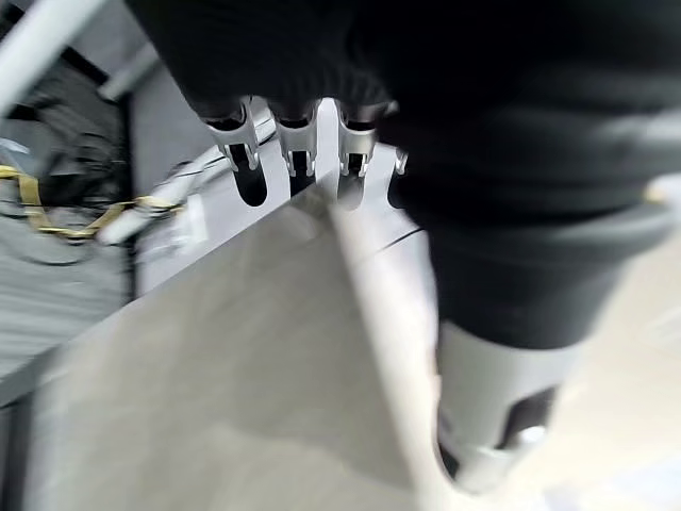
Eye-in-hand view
Is the point at (479, 483) nearer to the camera than the point at (621, 214), or the other way round?
=> Pretty sure it's the point at (621, 214).
Tell me how far into the scene the point at (535, 364) sits, measured from the camera. Use inches.
=> The camera is 2.7 inches from the point at (535, 364).
Not the pixel distance, the real one: how far is the point at (535, 364) from the point at (297, 276)? Use inches.
=> Somewhere around 4.6 inches.
Guess how far the point at (133, 248) is from the lens. Use inches.
=> About 36.6 inches from the camera.
Which sits closer to the camera, the point at (508, 290) or the point at (297, 276), in this frame?
=> The point at (508, 290) is in front.
